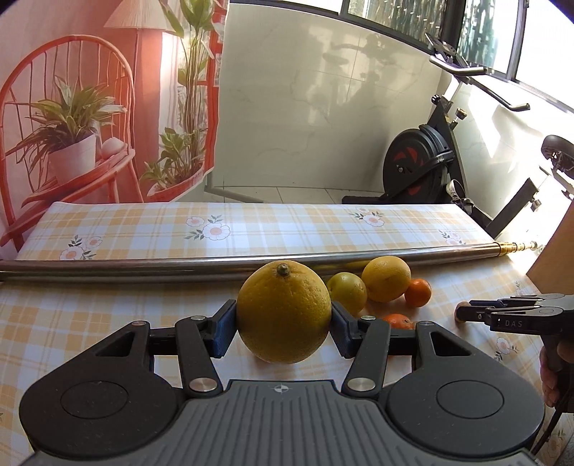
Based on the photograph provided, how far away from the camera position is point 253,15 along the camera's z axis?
0.86 meters

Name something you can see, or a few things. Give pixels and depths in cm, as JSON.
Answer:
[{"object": "big yellow citrus", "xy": [283, 312], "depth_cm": 11.6}, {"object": "checked tablecloth", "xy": [107, 315], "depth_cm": 22.7}]

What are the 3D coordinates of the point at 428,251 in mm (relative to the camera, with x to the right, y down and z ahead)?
(214, 12, 351)

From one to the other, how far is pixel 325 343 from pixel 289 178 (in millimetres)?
1285

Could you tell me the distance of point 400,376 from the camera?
222 mm

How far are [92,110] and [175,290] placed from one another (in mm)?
499

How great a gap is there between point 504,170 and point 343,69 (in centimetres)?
92.7

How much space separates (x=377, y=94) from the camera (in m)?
1.24

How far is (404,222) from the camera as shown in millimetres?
462

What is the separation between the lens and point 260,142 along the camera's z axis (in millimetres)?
1277

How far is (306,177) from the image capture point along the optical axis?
1.48 meters

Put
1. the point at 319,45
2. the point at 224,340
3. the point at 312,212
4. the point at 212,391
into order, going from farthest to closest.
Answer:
the point at 319,45
the point at 312,212
the point at 224,340
the point at 212,391

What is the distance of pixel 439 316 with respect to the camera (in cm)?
29.3

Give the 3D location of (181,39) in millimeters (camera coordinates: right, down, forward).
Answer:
(-308, -623, 606)

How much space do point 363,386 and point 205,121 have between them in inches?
41.74

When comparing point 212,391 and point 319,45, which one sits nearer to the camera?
point 212,391

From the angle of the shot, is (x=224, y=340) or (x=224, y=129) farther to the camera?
(x=224, y=129)

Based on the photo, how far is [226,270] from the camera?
0.922 ft
